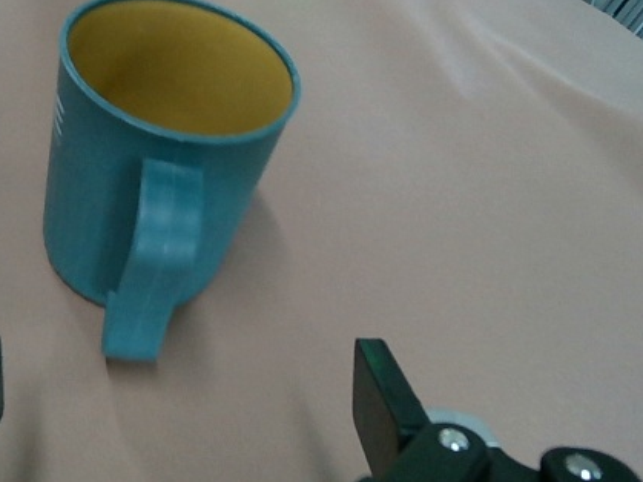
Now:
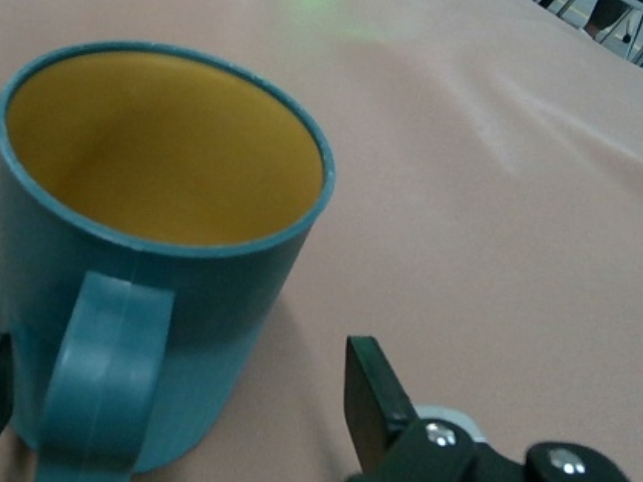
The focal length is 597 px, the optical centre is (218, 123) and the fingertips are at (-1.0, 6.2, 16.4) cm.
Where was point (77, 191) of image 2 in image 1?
[118, 101]
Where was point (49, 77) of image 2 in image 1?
[92, 18]
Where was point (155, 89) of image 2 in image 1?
[171, 28]
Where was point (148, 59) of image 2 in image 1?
[164, 5]
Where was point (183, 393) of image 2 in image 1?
[202, 242]
